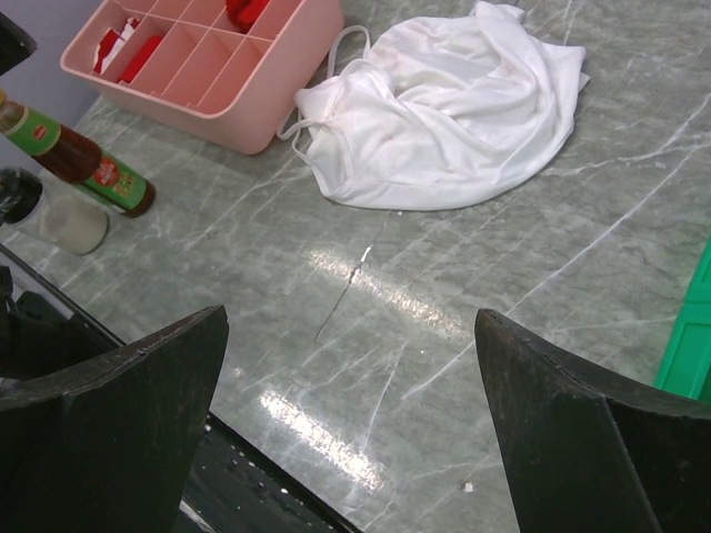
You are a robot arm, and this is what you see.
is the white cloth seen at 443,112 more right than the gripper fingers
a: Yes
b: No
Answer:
a
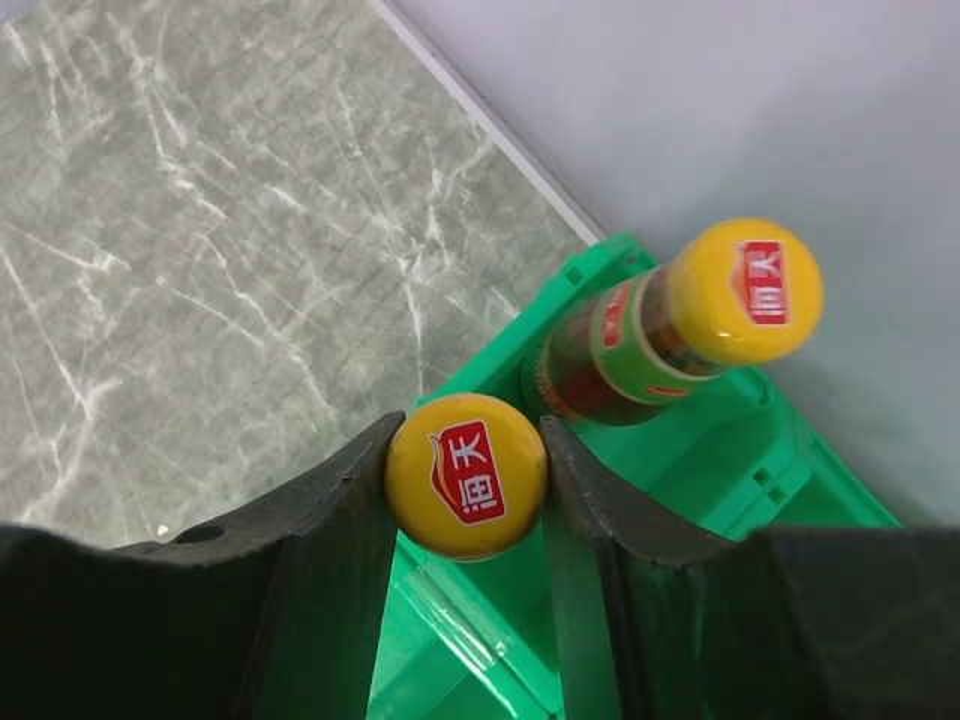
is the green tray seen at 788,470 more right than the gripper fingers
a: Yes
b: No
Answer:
a
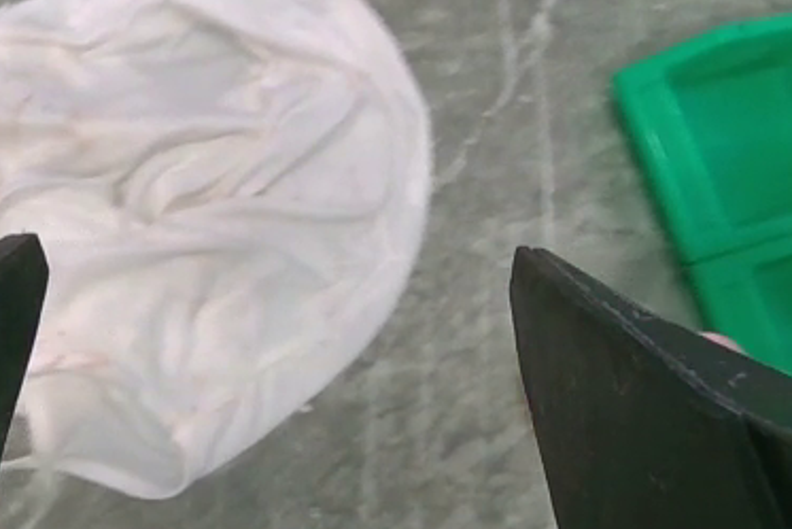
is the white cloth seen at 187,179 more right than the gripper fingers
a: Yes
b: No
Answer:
b
